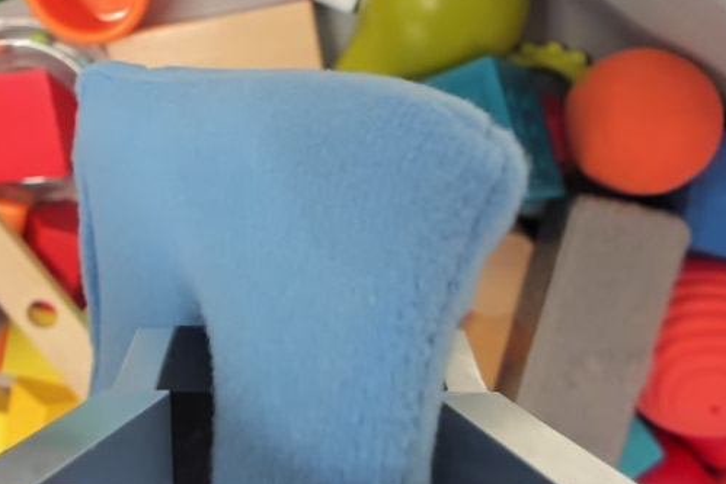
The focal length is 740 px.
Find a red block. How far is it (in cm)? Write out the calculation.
Pixel: (15, 115)
Edges: (11, 72), (20, 180)
Size in pixels = sqrt((20 - 11)^2 + (180 - 72)^2) = 108 px
True size: about 4.7 cm
Depth = focal length * true size / size in pixels = 740 * 4.7 / 108 = 32.2 cm
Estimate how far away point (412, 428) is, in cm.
8.6
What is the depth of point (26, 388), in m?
0.361
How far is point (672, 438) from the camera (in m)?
0.365
